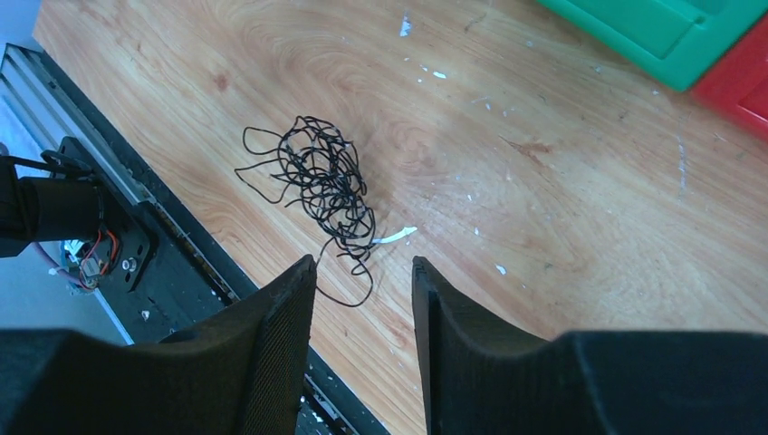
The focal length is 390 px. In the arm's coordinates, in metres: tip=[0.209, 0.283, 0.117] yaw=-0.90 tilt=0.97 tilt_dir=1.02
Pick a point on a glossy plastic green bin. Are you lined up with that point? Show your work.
Glossy plastic green bin: at (673, 35)
Going straight down, the gripper lands at: (448, 249)
Offset right in the picture ~ 0.108 m
Offset up in the picture ~ 0.093 m
Picture right, in the arm's axes = (cos(yaw), sin(yaw)) = (cos(-0.90), sin(-0.90)) = (0.622, -0.783)
Picture up, in the arm's axes = (-sin(yaw), cos(yaw)) = (0.783, 0.622)
Move = offset right * picture right + offset up * picture up = 0.108 * (0.622, -0.783) + 0.093 * (0.783, 0.622) = (0.140, -0.027) m
Target = tip + move = (0.209, 0.283) + (0.140, -0.027) = (0.349, 0.256) m
Distance to move = sqrt(0.140**2 + (-0.027)**2) = 0.143 m
Lined up (within 0.02 m)? 0.143 >= 0.02, so no
